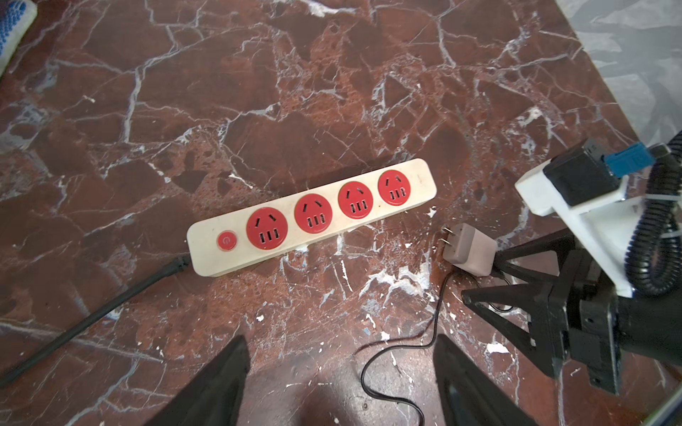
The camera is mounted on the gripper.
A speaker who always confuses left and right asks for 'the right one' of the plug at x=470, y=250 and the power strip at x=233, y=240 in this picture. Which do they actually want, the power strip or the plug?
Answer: The power strip
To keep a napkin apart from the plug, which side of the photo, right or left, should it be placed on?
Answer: Left
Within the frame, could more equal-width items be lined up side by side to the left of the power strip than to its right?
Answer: No
